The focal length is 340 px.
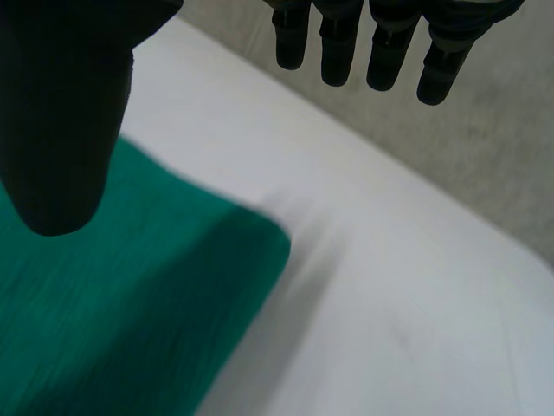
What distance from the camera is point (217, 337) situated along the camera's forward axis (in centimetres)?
20.7

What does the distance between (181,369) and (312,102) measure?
0.537m

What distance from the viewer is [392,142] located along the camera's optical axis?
0.594 meters

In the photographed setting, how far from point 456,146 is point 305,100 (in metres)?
0.270

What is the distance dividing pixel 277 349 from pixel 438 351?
0.497 feet

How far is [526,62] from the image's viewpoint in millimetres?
471

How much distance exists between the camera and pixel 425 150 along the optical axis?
0.576 m

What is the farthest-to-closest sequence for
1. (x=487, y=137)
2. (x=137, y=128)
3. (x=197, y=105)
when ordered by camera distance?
(x=487, y=137)
(x=197, y=105)
(x=137, y=128)

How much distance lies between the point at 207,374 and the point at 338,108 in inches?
20.57

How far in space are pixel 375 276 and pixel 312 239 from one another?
0.226 ft

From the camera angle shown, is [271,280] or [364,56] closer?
[271,280]

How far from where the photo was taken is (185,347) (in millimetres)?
195

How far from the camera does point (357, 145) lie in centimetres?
57.2

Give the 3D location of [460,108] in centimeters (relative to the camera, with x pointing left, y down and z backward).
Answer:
(-29.1, -15.1, -52.9)

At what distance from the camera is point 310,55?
596mm

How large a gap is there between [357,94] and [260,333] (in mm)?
481

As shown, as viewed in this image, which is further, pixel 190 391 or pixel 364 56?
pixel 364 56

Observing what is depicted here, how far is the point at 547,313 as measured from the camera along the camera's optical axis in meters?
0.420

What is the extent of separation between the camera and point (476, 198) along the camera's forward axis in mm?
571

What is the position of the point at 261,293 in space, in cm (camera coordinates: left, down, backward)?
(0.9, 6.4, -24.6)

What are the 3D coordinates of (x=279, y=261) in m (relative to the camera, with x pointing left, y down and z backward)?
(-0.004, 0.046, -0.278)

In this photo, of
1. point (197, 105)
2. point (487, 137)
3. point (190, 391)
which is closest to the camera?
point (190, 391)

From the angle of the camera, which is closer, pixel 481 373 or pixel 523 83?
pixel 481 373
